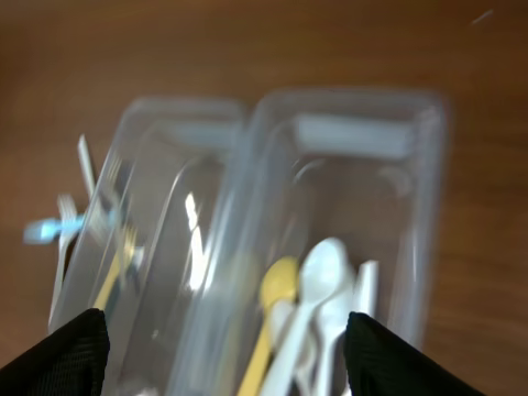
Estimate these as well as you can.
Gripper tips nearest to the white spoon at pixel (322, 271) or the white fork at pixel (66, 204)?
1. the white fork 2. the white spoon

2

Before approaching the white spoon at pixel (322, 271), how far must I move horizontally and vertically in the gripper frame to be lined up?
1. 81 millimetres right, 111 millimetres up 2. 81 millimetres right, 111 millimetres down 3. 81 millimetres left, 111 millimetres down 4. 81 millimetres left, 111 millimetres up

2

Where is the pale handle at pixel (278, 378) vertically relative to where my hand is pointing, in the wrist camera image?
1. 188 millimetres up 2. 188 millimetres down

2

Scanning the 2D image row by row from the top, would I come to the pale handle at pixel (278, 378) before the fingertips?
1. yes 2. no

2

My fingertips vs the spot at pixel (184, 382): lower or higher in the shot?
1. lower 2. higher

2

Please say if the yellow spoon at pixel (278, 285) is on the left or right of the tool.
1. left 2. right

2

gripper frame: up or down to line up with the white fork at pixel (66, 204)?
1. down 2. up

1

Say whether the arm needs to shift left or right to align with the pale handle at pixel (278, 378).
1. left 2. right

2

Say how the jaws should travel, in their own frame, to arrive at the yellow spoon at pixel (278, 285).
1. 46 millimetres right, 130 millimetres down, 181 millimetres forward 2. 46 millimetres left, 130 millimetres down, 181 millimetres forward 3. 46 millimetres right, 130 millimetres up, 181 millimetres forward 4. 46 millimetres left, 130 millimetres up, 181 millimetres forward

1

